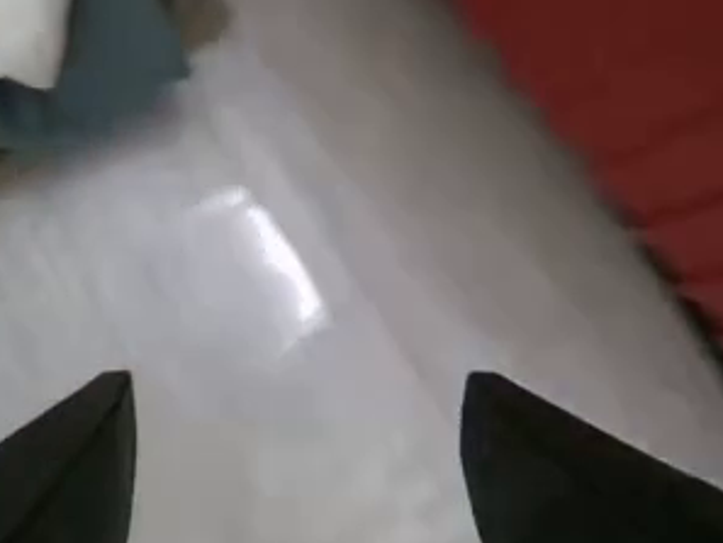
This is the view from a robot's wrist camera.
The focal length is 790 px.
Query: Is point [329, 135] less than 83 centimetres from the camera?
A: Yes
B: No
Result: A
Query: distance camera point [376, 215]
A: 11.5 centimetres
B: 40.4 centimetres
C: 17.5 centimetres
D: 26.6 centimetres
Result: B
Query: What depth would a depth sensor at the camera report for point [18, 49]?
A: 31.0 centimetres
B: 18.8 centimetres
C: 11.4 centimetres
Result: A
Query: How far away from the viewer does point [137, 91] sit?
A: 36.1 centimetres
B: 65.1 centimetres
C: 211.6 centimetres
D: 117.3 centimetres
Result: A
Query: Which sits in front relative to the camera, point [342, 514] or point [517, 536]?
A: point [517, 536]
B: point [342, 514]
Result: A
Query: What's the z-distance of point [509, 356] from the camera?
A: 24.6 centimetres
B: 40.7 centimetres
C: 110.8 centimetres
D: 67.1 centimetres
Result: B
